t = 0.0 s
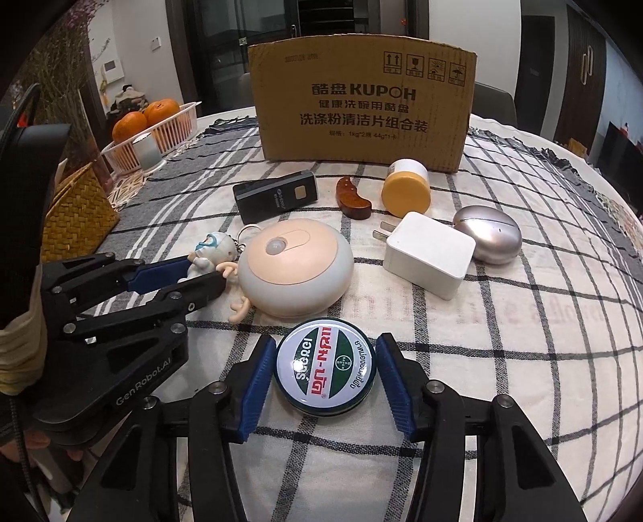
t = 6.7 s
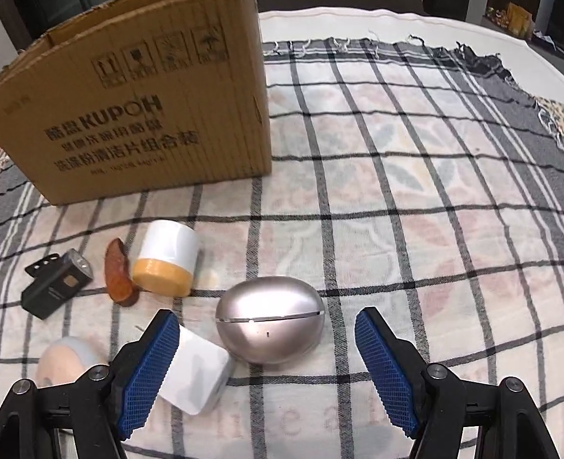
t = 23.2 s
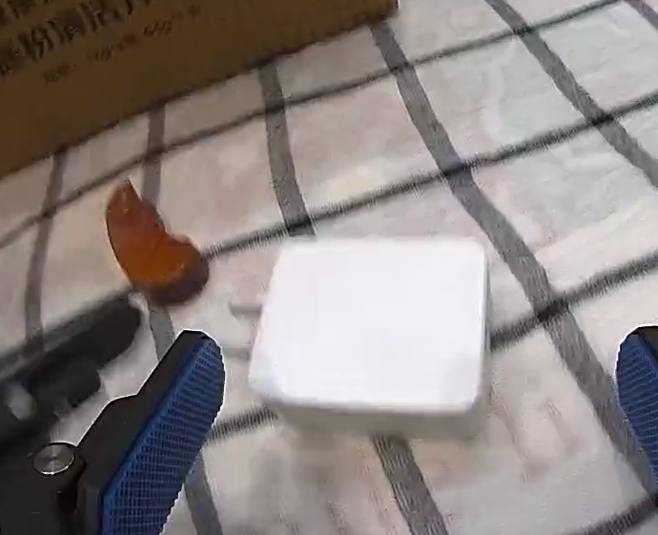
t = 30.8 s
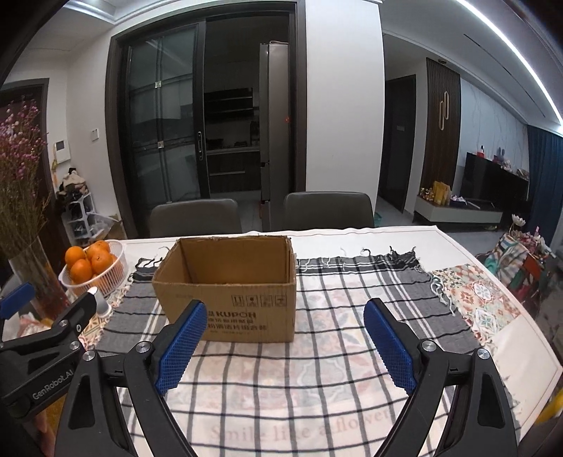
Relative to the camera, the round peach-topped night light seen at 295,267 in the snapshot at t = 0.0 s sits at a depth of 12.8 centimeters.
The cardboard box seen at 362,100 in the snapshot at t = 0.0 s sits 19.7 centimeters from the camera.
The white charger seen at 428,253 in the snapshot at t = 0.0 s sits 14.0 centimeters from the camera.
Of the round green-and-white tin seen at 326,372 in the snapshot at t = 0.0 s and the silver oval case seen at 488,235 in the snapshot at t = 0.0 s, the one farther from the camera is the silver oval case.
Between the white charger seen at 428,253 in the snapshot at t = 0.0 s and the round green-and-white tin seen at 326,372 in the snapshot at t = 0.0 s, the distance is 9.0 centimeters.
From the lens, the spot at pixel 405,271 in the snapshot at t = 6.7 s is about 18.8 centimeters away.
